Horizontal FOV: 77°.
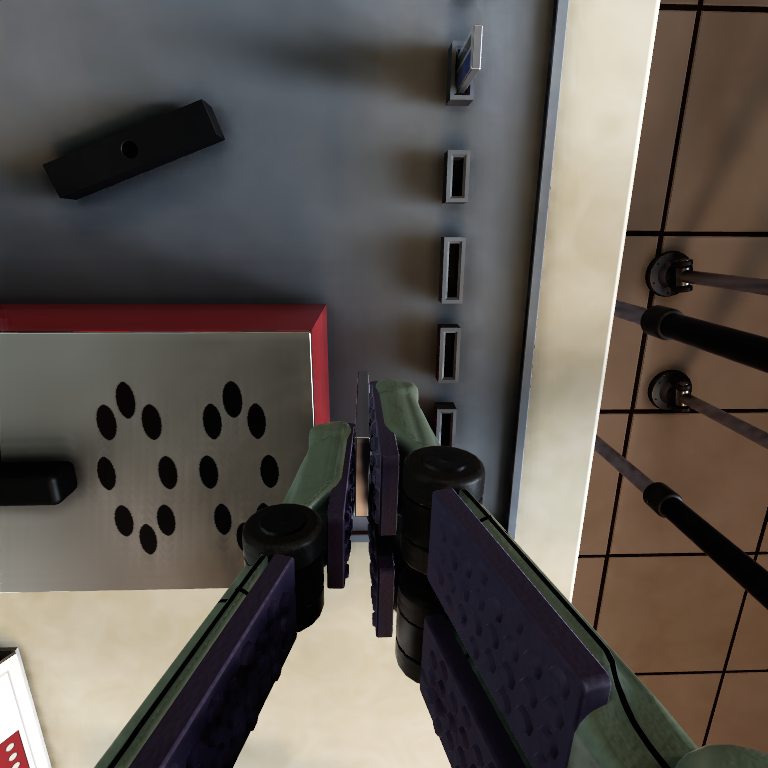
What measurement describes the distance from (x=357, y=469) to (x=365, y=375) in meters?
0.054

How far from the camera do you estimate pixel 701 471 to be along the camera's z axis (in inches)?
48.01

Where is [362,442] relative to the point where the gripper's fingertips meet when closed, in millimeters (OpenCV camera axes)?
(0, -10, -5)

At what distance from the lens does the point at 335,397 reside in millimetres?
286

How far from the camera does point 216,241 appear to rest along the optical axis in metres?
0.257

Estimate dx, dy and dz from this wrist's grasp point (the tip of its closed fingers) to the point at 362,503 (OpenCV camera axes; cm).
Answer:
(0.0, 0.7, 0.0)

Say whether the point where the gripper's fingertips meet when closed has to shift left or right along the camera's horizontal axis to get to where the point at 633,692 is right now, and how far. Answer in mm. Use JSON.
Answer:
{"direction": "right", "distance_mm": 31}

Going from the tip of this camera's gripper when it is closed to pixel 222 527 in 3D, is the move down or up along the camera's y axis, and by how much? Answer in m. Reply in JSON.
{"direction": "down", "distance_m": 0.039}

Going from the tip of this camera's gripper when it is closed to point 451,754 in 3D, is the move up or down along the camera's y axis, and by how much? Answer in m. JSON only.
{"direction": "down", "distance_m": 0.036}

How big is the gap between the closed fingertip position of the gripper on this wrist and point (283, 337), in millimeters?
85

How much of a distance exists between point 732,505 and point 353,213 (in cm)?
141.5

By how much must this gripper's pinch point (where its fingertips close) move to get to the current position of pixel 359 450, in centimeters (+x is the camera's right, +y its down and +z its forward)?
(0.0, -0.8, -0.4)

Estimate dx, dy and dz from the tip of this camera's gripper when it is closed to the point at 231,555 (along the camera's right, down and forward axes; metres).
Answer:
(-0.064, 0.054, 0.093)

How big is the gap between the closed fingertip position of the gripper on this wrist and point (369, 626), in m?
0.265

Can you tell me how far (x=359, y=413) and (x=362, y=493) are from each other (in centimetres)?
2.3

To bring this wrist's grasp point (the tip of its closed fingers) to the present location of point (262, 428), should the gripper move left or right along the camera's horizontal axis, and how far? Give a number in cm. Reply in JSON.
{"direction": "left", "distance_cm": 4.5}

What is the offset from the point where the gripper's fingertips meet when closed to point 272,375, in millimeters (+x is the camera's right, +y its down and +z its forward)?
(-40, -28, 69)

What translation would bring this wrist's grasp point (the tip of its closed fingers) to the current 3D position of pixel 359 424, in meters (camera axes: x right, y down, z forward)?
(-0.001, -0.014, 0.002)

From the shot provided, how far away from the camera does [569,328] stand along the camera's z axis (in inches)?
11.29

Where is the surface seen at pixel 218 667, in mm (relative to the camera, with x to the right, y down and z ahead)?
(-21, 36, 62)
